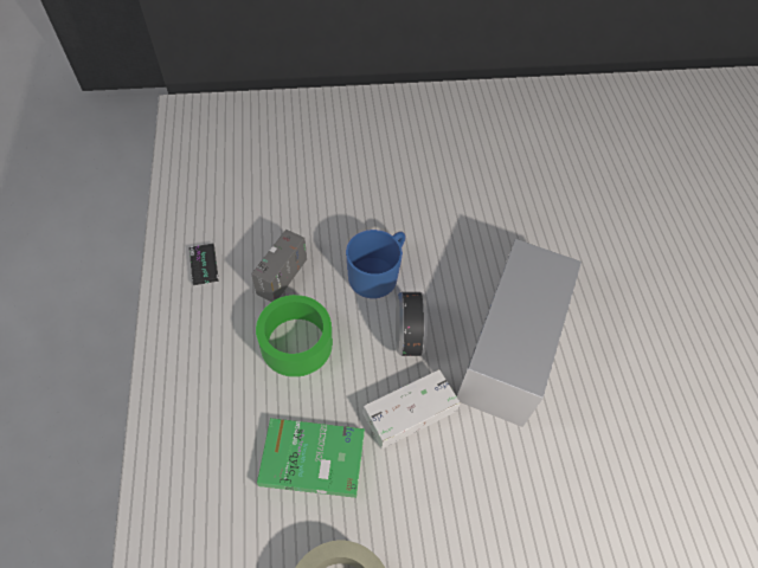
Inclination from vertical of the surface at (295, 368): 0°
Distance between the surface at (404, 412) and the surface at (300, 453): 136 mm
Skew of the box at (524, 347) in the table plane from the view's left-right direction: 68°
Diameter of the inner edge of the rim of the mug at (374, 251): 72 mm
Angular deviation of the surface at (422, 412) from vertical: 89°
